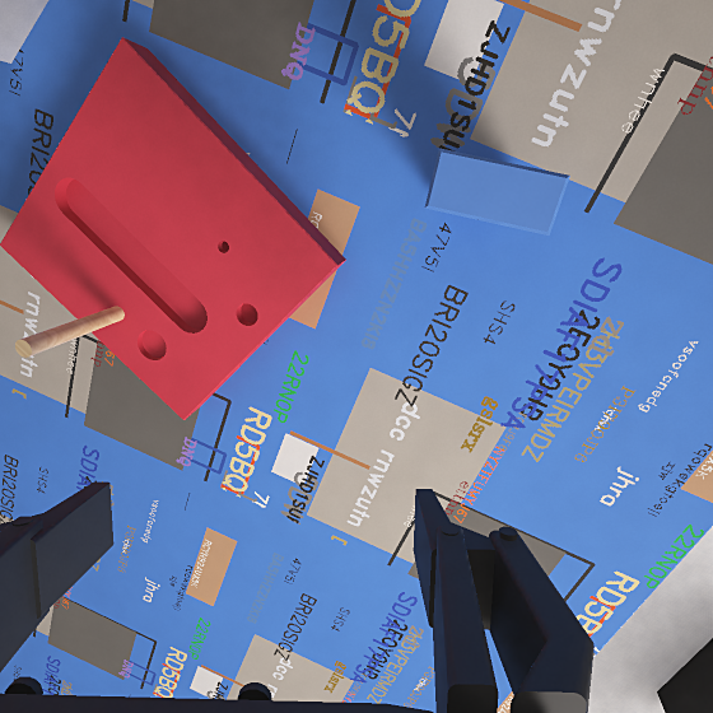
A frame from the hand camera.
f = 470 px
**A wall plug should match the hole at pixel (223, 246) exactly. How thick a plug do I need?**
approx. 5 millimetres

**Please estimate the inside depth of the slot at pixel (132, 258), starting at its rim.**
approx. 7 millimetres

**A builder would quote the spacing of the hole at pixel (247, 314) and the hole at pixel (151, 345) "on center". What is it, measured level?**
approx. 55 millimetres

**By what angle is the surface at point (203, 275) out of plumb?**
approx. 90°

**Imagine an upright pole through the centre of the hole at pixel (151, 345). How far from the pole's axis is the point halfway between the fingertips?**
approx. 91 millimetres

